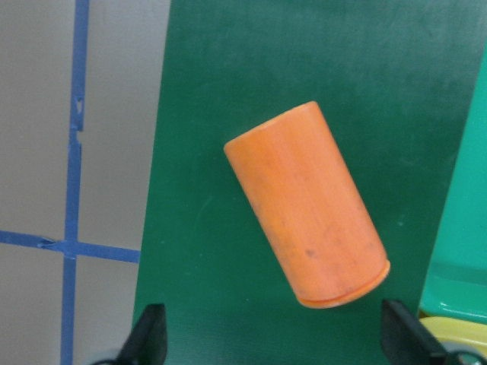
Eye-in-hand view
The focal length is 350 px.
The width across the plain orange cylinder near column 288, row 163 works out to 1.8 inches.
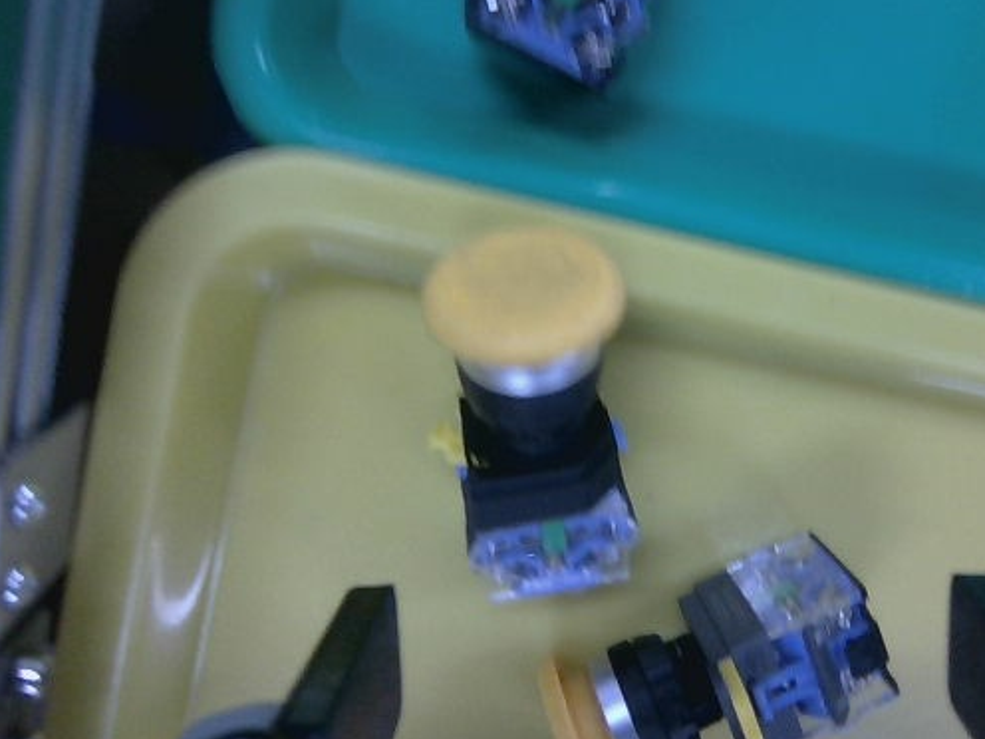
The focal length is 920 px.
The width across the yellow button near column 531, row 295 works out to 1.5 inches.
